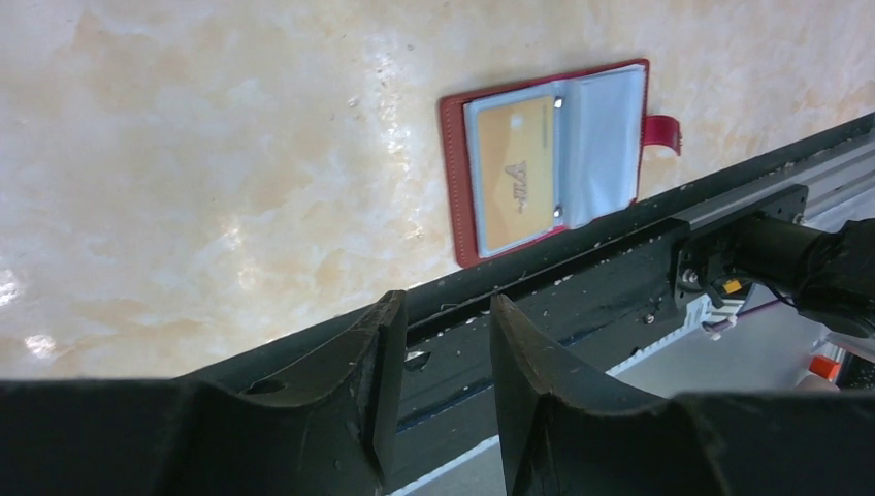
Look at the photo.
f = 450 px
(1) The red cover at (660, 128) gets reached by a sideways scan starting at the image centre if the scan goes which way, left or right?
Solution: Right
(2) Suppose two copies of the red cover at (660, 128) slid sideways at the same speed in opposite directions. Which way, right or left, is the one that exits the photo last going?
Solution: Left
